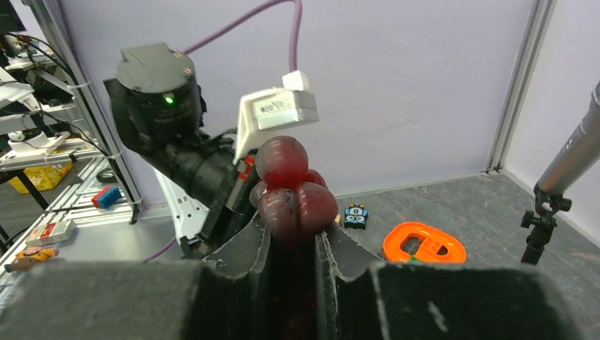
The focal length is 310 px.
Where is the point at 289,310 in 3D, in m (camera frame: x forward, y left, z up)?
(0.100, 0.003, -0.046)

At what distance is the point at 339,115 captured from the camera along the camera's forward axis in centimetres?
76.6

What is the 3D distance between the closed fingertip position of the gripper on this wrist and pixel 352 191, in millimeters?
720

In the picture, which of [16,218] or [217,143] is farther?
[16,218]

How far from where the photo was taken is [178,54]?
0.24 metres

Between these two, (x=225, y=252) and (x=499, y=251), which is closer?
(x=225, y=252)

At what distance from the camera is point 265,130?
23.5 centimetres

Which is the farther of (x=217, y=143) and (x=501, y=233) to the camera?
(x=501, y=233)

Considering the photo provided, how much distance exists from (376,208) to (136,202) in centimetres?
62.7

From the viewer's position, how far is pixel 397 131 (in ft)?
2.64

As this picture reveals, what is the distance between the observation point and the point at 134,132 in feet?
0.83

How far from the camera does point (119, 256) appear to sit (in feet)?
2.29

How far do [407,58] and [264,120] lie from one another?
0.59m

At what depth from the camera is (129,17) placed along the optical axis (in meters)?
0.60

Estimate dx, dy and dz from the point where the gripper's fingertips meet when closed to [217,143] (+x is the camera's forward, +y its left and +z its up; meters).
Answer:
(0.130, 0.072, 0.042)

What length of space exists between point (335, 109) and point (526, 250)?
47.6 centimetres

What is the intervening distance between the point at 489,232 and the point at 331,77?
0.48m

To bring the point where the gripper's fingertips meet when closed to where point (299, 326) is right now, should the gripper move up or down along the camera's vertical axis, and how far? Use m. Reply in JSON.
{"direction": "down", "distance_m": 0.033}

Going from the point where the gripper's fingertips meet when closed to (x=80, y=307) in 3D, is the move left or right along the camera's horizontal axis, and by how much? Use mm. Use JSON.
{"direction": "left", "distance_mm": 21}

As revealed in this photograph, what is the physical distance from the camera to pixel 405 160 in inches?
33.76

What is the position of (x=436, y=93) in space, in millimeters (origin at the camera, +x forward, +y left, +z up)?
(759, -345, 192)

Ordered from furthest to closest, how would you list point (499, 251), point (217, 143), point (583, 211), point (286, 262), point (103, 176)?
point (103, 176) > point (583, 211) > point (499, 251) > point (217, 143) > point (286, 262)

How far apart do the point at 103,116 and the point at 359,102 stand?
1.953 feet

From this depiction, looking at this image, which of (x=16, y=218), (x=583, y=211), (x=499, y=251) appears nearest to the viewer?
(x=499, y=251)

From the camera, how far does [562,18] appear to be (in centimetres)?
63.2

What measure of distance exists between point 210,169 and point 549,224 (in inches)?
16.92

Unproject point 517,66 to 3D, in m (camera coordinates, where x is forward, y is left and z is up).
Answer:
(0.731, -0.528, 0.251)
